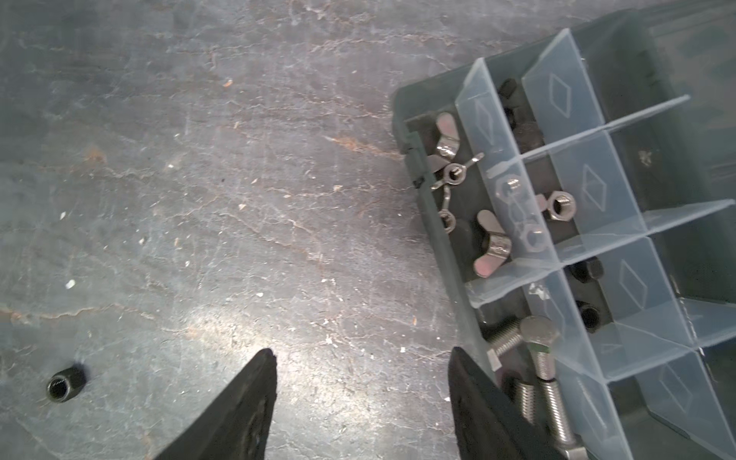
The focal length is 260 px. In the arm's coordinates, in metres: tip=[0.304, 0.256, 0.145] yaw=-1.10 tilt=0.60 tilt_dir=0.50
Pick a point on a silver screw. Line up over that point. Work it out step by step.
Silver screw: at (538, 329)
Where the gripper would land: (362, 303)
Gap right in the picture: about 0.130 m
Gap up in the picture: about -0.012 m
Picture right, in the arm's axes = (cos(yaw), sin(yaw)) = (cos(-1.10), sin(-1.10)) = (0.454, -0.891)
Picture up, in the arm's axes = (-sin(yaw), cos(yaw)) = (0.891, 0.454)
Move = gap right * picture right + gap up * picture up = 0.130 * (0.454, -0.891) + (-0.012) * (0.891, 0.454) = (0.048, -0.121) m
New position = tip + move = (0.304, 0.256) + (0.048, -0.121) = (0.352, 0.135) m
Length of the move = sqrt(0.048^2 + (-0.121)^2) = 0.130 m
Lined up before moving (within 0.02 m)? 0.130 >= 0.02, so no
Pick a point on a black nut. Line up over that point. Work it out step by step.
Black nut: at (65, 385)
Where the gripper would land: (362, 303)
Gap right in the picture: about -0.251 m
Gap up in the picture: about -0.062 m
Picture right, in the arm's axes = (cos(yaw), sin(yaw)) = (cos(-1.10), sin(-1.10)) = (0.454, -0.891)
Picture up, in the arm's axes = (-sin(yaw), cos(yaw)) = (0.891, 0.454)
Move = gap right * picture right + gap up * picture up = -0.251 * (0.454, -0.891) + (-0.062) * (0.891, 0.454) = (-0.169, 0.195) m
New position = tip + move = (0.304, 0.256) + (-0.169, 0.195) = (0.135, 0.451) m
Length of the move = sqrt((-0.169)^2 + 0.195^2) = 0.258 m
Lined up before moving (within 0.02 m)? 0.258 >= 0.02, so no
